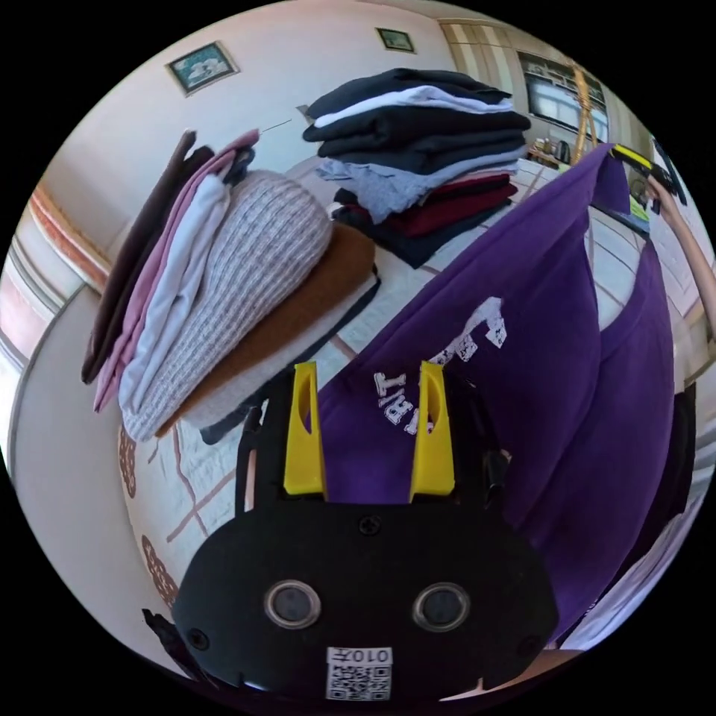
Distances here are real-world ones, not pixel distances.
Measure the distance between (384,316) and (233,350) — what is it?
227 millimetres

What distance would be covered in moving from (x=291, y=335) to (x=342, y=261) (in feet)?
0.401

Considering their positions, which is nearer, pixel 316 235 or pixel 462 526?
pixel 462 526

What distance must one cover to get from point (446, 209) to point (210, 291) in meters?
0.397

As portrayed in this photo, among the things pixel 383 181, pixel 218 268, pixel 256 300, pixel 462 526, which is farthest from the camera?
pixel 383 181

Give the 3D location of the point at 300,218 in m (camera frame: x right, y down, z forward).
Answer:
(-0.058, -0.144, 0.171)

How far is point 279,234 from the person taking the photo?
6.72 inches

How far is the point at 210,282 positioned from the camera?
17.0 centimetres

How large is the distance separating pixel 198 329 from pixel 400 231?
0.374 meters

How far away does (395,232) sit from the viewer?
359 millimetres

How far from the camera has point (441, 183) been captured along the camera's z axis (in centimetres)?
22.5

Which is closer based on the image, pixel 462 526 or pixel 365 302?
pixel 462 526

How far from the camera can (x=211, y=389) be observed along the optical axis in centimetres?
23.1

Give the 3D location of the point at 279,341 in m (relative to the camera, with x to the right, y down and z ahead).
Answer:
(-0.106, -0.032, 0.265)

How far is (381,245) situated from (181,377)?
42.5cm

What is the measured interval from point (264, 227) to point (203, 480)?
1.413 feet

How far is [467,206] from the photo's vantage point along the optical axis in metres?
0.312

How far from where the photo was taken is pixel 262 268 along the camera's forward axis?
18.2cm

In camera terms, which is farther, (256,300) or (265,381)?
(265,381)

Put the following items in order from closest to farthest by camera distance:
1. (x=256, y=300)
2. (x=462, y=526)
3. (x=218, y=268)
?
(x=462, y=526), (x=218, y=268), (x=256, y=300)

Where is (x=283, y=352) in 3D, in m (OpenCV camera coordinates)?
(-0.107, -0.018, 0.285)

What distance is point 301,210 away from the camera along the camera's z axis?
0.169 m

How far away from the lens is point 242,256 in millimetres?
167
